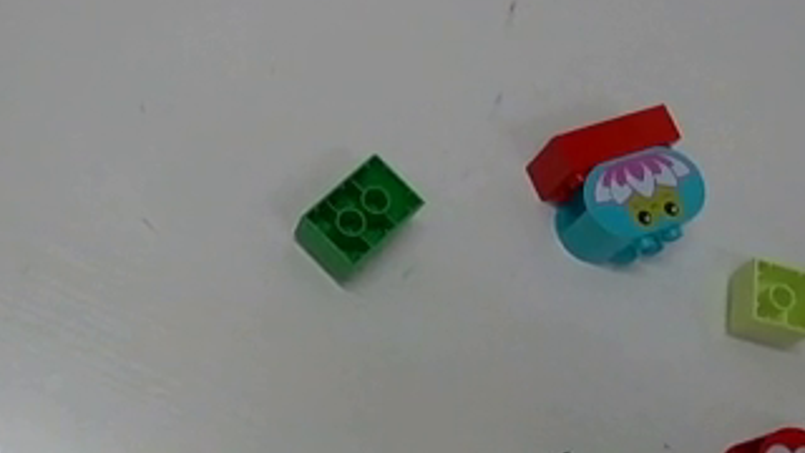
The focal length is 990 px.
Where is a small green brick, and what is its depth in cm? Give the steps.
Pixel: (348, 225)
Endpoints: (315, 259), (398, 176)
Size in pixels = √((398 - 315)² + (259 - 176)²) = 117 px
True size ≈ 5.2 cm
Depth = focal length × true size / size in pixels = 990 × 5.2 / 117 = 44.0 cm
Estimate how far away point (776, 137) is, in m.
0.506
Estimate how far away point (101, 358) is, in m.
0.408
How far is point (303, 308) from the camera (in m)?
0.430
